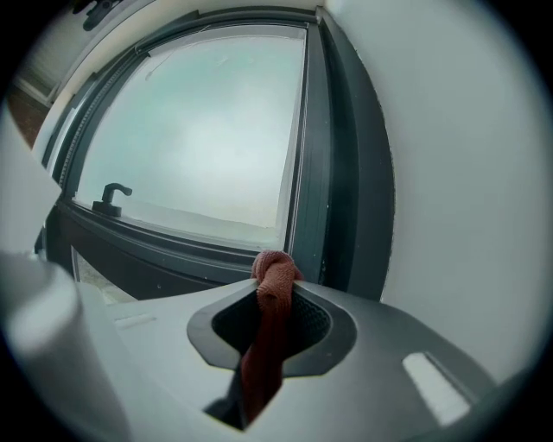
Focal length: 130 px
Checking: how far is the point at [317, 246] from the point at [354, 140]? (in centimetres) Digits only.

11.6

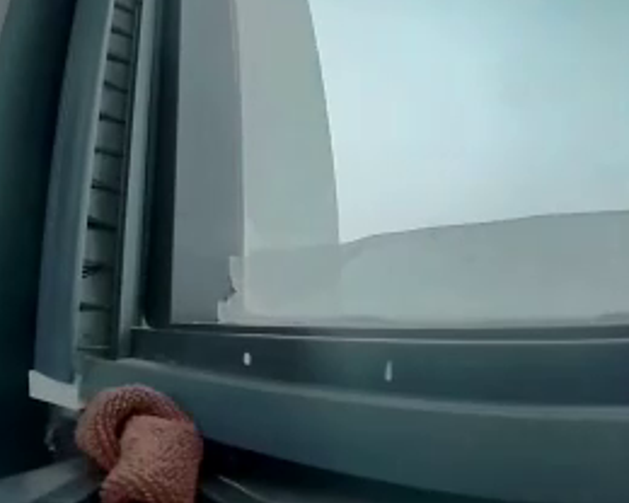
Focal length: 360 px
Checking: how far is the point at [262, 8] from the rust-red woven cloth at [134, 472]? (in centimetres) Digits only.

23.9

